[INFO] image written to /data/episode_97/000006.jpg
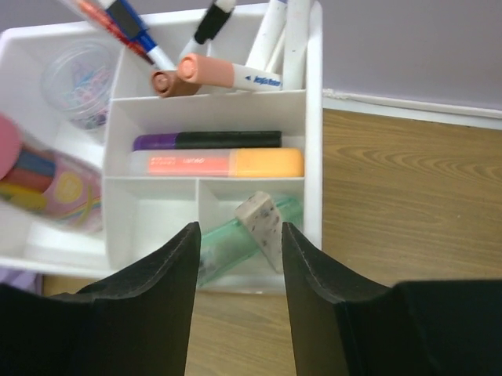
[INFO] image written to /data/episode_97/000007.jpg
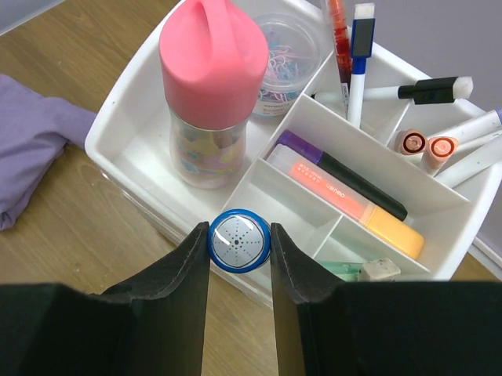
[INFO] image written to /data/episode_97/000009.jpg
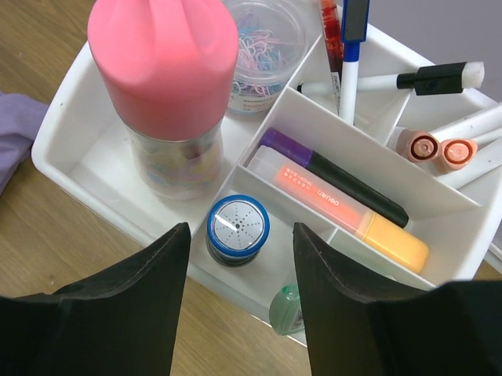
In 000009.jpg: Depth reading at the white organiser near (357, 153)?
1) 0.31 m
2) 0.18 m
2) 0.18 m
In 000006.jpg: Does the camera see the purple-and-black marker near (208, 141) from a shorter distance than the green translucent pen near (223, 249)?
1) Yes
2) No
2) No
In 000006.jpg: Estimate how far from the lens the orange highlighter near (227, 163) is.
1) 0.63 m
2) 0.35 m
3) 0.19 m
3) 0.19 m
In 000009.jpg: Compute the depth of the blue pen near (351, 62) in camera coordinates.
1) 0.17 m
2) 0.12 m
1) 0.17 m
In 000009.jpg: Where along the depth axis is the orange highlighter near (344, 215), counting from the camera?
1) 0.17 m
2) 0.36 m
1) 0.17 m
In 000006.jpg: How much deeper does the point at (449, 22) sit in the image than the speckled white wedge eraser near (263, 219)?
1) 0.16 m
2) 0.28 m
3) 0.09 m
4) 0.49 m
1) 0.16 m
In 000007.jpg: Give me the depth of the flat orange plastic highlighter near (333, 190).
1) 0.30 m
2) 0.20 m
2) 0.20 m
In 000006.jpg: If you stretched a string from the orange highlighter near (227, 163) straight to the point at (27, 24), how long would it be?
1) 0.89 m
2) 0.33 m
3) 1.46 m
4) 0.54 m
4) 0.54 m
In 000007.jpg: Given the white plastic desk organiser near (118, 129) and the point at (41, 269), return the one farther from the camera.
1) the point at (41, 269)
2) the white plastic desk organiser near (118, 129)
1) the point at (41, 269)
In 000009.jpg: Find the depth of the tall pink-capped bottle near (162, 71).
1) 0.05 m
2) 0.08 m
2) 0.08 m
